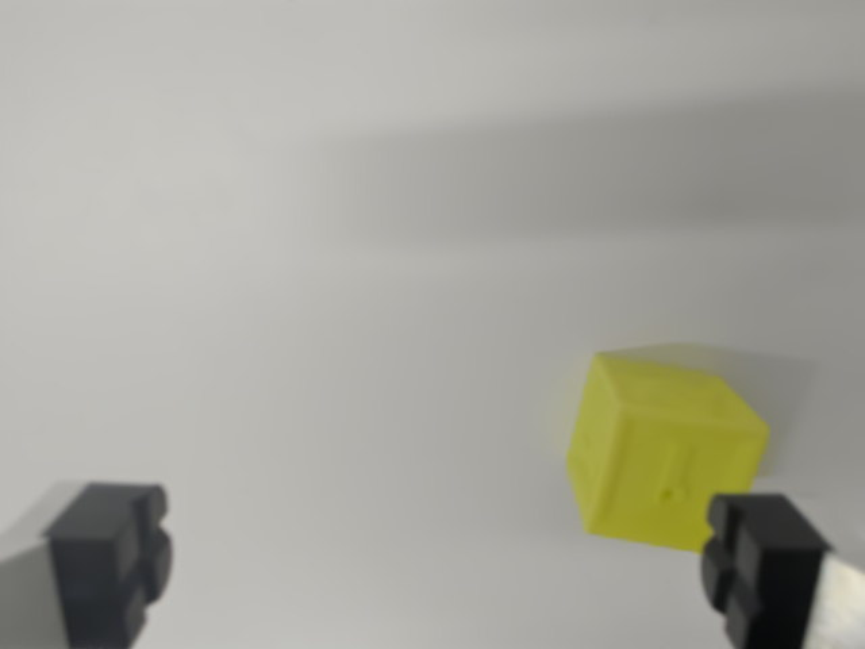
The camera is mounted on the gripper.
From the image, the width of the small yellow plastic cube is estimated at 6.9 centimeters.
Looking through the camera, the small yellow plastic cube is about 24.2 centimeters away.
